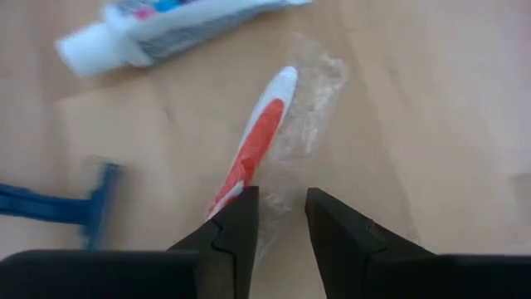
Would the test x > width / 2 evaluate to true for the white tube? -> no
Which way should the camera turn, left or right, for the white tube to leave the frame before whatever is at the centre of the current view does? -> right
